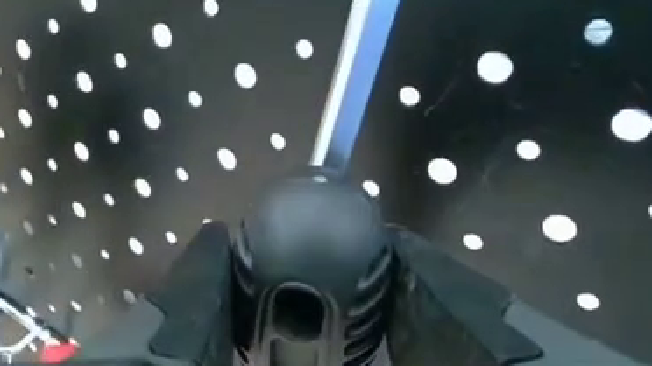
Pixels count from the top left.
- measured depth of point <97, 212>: 18.5 cm
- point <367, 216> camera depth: 9.1 cm
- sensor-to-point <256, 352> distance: 9.2 cm
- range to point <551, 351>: 6.5 cm
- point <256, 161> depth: 14.5 cm
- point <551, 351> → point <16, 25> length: 16.5 cm
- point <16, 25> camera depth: 16.0 cm
